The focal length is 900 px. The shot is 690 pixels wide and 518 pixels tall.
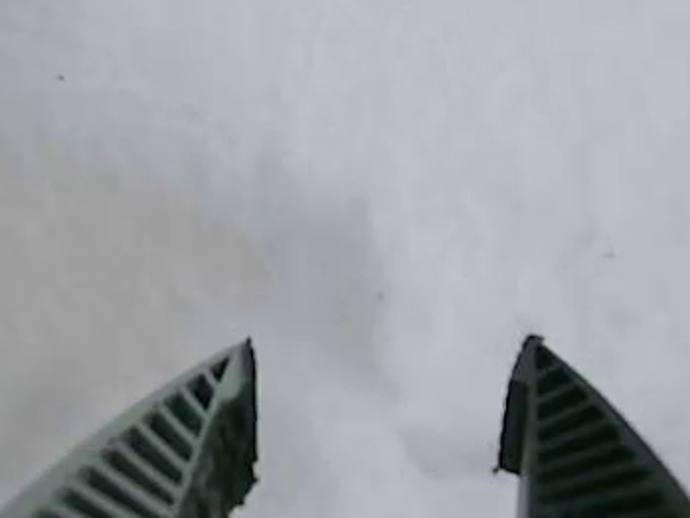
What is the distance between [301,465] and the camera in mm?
149

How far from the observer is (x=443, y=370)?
0.151 meters

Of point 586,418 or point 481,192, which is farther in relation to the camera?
point 481,192

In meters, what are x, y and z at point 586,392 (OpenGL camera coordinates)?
(0.029, -0.016, -0.112)

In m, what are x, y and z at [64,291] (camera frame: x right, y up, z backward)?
(-0.047, -0.005, -0.147)

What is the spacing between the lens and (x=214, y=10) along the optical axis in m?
0.150

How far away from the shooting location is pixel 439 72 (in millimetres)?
153

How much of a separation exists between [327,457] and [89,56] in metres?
0.078

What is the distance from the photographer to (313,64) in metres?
0.151

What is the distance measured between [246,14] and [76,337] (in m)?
0.061

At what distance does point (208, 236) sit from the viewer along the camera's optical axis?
0.489 ft

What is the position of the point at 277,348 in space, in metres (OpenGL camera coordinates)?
(-0.011, -0.015, -0.149)

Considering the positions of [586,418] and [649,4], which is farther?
[649,4]

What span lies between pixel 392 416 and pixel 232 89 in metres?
0.061

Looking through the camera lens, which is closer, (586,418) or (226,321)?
(586,418)

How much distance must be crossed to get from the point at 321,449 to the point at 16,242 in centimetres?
6.1

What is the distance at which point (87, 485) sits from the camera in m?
0.101

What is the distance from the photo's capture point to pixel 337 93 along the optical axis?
0.151 metres

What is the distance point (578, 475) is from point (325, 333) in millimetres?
58

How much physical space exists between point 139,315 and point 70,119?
35 mm

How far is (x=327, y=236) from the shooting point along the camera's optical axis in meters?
0.151
